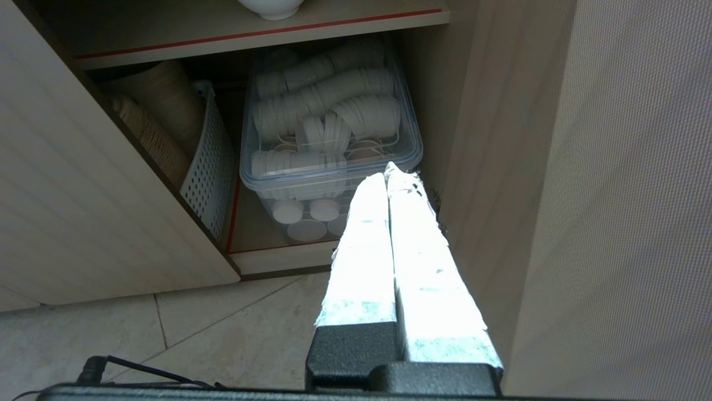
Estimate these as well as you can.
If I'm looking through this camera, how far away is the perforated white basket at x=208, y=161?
about 0.706m
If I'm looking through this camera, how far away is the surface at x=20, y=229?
about 0.523m
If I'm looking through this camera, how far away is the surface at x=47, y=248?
about 0.575m
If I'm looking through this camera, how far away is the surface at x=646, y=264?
about 0.211m
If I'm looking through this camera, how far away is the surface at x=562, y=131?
about 0.258m
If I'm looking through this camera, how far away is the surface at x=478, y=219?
about 0.460m
